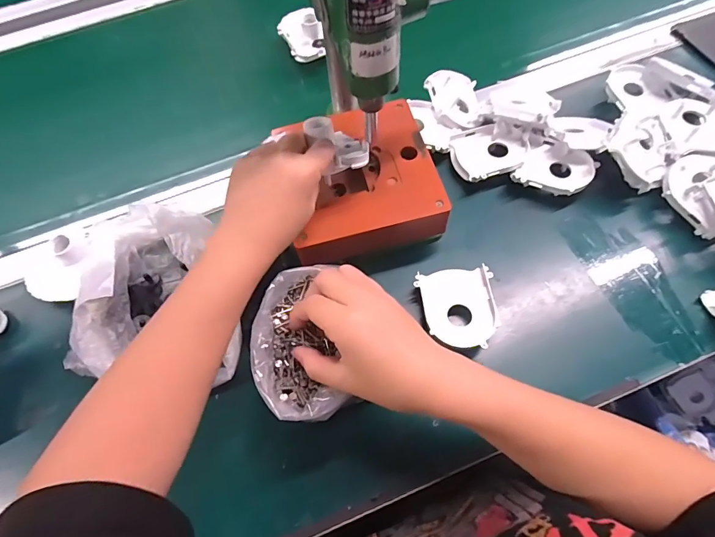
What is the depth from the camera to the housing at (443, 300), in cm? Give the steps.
Edge pixels: (423, 306), (496, 306)
Real span parallel to the image plane ≈ 7.2 cm
Span in the image = 496 − 423 = 73 px
Focal length ≈ 410 px
Depth = focal length × real span ÷ span in the image = 410 × 7.2 ÷ 73 = 40.4 cm
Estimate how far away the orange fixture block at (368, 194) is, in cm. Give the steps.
Edge pixels: (385, 102), (385, 249)
Real span parallel to the image plane ≈ 15.3 cm
Span in the image = 249 − 102 = 147 px
Depth = focal length × real span ÷ span in the image = 410 × 15.3 ÷ 147 = 42.7 cm
